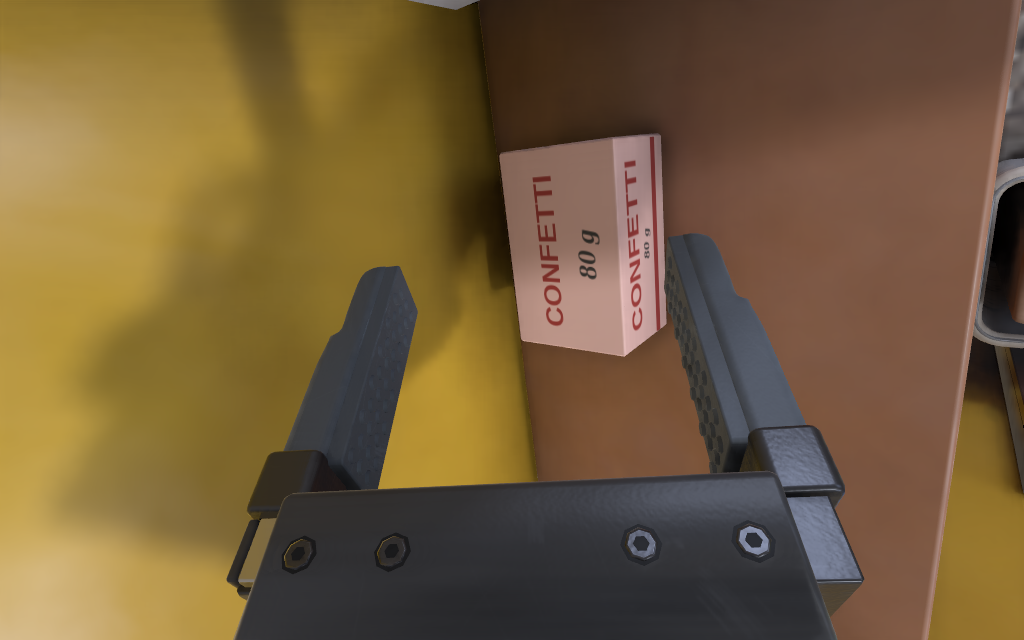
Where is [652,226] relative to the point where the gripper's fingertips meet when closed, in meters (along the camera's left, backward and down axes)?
(-0.043, -0.047, -0.021)

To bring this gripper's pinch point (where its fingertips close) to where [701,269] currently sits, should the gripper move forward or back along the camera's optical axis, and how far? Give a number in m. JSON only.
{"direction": "back", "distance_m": 0.021}

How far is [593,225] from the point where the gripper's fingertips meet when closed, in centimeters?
4.4

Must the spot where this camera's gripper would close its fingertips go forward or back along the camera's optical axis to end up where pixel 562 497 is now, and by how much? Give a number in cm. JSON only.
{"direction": "back", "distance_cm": 6.2}

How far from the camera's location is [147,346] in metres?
0.131

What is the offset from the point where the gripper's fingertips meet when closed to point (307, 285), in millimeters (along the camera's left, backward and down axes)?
(70, -33, 0)

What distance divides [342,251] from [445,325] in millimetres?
56

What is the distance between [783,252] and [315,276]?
15.0 centimetres

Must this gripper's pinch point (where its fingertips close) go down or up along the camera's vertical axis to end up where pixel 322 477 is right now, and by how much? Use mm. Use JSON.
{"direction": "down", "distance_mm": 38}

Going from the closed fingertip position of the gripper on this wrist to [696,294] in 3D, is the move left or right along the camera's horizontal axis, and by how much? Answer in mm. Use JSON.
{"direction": "right", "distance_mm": 32}

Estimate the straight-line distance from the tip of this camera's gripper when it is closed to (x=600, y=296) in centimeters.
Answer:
4.7

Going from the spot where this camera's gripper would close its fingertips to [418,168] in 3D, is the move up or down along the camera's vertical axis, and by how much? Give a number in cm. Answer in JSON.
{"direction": "up", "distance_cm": 4.6}

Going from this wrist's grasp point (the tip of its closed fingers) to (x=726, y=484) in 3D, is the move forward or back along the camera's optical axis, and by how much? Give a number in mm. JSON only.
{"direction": "back", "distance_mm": 64}

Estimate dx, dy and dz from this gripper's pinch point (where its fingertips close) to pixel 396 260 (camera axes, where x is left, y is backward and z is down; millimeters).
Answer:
(48, -59, -11)

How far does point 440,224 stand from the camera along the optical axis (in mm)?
204

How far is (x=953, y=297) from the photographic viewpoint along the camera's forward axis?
14.0 centimetres

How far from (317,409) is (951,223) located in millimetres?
164

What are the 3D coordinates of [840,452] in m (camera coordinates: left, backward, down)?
(-0.110, -0.171, 0.044)

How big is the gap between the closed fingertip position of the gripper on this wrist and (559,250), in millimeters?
47

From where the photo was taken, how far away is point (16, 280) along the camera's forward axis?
0.111 m
